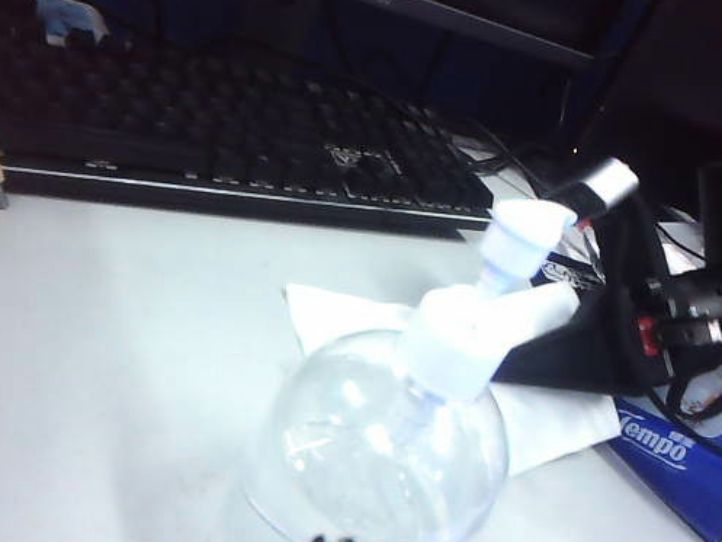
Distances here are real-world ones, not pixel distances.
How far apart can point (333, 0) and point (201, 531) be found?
1.552ft

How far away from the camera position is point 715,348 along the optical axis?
1.074ft

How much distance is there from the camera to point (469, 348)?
0.595 feet

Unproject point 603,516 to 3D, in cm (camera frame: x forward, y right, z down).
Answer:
(34.0, 12.8, 12.9)

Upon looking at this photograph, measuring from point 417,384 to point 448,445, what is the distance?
2.2 centimetres

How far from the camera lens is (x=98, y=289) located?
13.08 inches

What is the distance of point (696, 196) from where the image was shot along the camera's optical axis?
0.739 metres

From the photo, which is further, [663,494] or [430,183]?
[430,183]

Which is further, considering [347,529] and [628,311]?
[628,311]

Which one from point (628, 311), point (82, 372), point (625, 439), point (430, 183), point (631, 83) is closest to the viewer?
point (82, 372)

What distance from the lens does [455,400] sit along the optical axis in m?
0.192

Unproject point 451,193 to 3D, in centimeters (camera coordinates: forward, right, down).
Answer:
(50.5, 6.9, -5.9)

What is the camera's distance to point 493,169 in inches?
27.33

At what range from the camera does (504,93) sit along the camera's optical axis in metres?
0.740

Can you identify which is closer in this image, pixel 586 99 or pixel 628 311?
pixel 628 311

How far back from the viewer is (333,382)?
20.0 centimetres

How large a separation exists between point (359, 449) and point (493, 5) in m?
0.469

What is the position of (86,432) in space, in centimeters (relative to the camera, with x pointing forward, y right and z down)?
(26.5, -10.7, 6.3)

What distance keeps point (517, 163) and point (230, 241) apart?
41.0cm

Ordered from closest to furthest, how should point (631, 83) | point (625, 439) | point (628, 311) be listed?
point (628, 311) < point (625, 439) < point (631, 83)

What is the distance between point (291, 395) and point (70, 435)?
108 mm

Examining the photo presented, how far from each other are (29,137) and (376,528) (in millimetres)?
285

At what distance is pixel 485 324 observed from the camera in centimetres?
18.8
